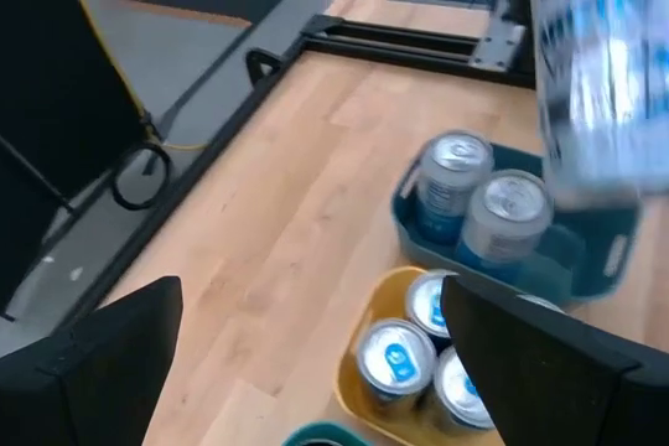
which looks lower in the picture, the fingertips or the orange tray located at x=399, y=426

the orange tray located at x=399, y=426

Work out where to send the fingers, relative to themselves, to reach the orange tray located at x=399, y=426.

right: 9.7 cm, then down: 23.8 cm, then forward: 18.1 cm

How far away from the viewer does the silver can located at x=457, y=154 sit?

roughly 37.6 cm

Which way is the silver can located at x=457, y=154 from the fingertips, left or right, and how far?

right: 15.6 cm

